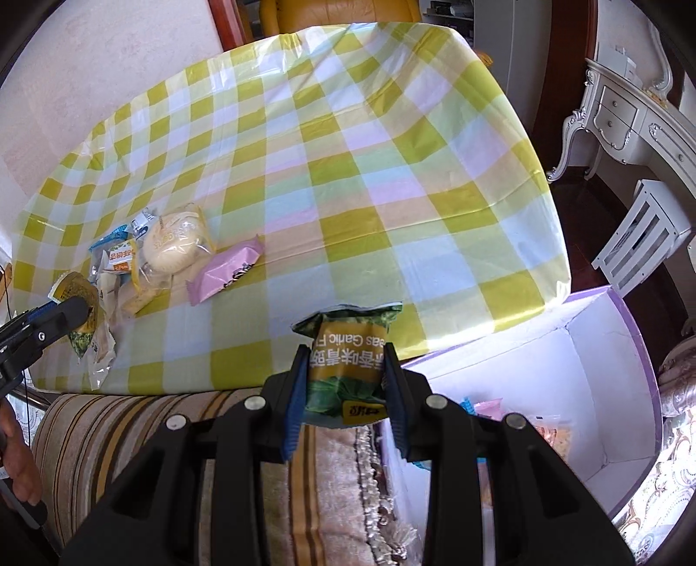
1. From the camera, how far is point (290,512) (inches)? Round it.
approx. 4in
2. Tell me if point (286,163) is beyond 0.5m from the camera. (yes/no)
no
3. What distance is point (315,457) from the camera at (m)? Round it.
approx. 0.14m
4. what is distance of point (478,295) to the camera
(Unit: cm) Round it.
approx. 20cm
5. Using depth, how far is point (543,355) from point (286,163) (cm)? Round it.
approx. 43cm
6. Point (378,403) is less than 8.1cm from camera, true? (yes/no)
no
